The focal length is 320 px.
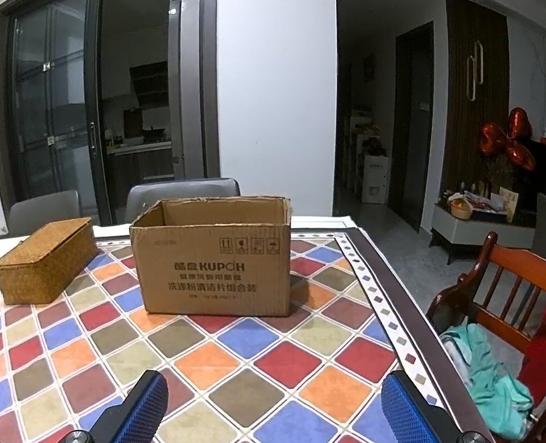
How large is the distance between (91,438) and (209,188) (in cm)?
94.2

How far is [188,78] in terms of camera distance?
1.637 metres

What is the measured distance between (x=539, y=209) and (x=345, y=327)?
4.483 feet

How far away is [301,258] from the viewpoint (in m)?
0.675

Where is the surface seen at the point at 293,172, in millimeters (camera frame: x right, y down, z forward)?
(106, -262, 1669)

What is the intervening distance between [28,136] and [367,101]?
3850mm

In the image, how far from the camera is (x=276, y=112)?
1.563 m

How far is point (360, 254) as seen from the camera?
688mm

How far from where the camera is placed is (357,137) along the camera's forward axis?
3826 millimetres

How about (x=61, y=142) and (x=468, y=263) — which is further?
(x=468, y=263)

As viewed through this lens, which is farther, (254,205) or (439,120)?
(439,120)

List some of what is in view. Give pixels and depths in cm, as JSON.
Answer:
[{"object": "wooden chair", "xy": [520, 328], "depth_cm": 54.3}, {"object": "open brown cardboard box", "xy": [216, 264], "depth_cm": 44.4}, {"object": "closed woven wicker box", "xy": [45, 259], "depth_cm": 50.4}, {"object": "chequered mat", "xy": [229, 368], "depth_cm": 37.1}]

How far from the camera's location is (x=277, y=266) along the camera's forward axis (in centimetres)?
44.2

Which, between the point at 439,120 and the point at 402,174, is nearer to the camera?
the point at 439,120

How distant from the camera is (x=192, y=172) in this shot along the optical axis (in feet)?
5.993

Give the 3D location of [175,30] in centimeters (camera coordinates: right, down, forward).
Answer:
(-56.6, -118.0, 161.9)

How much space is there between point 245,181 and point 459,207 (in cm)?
161.6

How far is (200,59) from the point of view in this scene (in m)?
1.514
